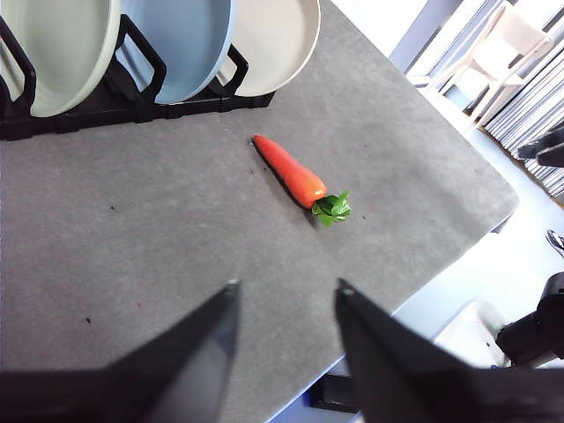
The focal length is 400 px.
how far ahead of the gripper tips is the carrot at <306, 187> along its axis The fingertips would draw level with the carrot at <306, 187> after a forward move of 39.8 centimetres.
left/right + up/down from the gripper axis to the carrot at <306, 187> The in-plane displacement from the gripper axis to the carrot at <306, 187> amounts to 2.4 centimetres to the right and 8.4 centimetres down.
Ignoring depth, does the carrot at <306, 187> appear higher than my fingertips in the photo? Yes.
